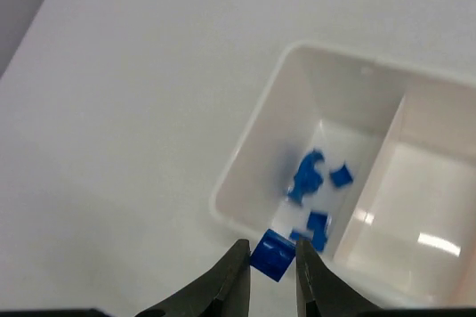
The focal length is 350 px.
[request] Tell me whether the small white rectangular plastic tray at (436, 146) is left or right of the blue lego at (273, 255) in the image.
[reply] Right.
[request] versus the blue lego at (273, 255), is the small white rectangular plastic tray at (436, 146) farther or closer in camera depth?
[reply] Farther.
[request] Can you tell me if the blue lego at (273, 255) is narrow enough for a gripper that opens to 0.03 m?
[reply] Yes.
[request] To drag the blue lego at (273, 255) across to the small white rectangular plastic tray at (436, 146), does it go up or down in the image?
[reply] Up.
